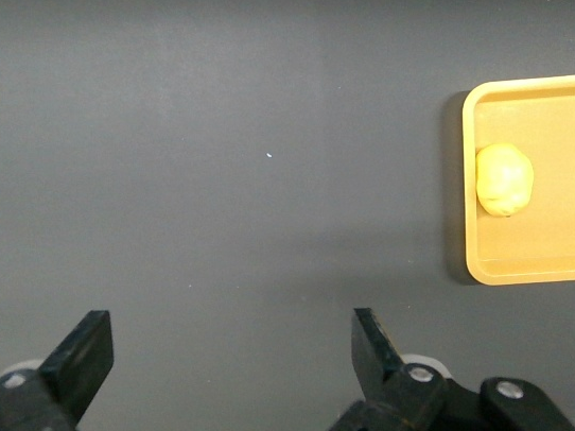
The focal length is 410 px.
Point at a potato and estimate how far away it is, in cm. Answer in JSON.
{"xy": [503, 178], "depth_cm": 49.9}
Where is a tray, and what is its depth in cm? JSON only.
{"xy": [554, 240], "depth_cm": 55.1}
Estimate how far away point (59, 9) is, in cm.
54.9
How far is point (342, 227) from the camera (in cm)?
56.5
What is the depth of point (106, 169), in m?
0.568
